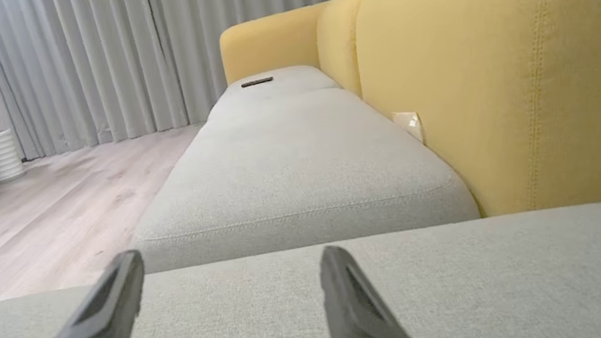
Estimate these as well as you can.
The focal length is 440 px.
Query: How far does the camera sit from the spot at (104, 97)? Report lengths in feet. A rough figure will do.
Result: 12 feet
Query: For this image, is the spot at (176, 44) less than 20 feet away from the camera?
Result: Yes
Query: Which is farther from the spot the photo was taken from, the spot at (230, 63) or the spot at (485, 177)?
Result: The spot at (230, 63)
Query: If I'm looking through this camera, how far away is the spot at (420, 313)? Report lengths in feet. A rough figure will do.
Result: 1 foot
